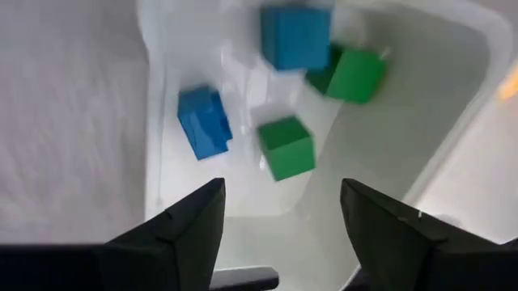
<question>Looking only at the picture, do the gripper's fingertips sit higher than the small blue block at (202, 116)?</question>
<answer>No.</answer>
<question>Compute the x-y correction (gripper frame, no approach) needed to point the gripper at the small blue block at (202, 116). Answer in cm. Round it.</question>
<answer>4 centimetres to the left, 2 centimetres up.</answer>
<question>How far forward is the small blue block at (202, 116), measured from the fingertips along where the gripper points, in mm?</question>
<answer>41 millimetres.</answer>
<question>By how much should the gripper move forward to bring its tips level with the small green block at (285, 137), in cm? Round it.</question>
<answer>7 centimetres.</answer>
